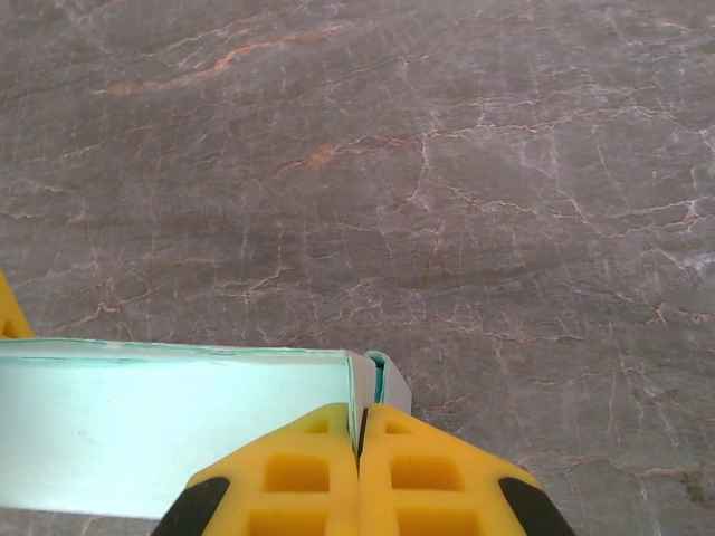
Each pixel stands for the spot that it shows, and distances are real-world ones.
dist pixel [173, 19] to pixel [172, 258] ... 7.8 inches
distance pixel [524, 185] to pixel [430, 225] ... 2.1 inches
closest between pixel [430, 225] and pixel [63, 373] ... pixel [63, 373]
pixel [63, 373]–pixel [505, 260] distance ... 7.3 inches
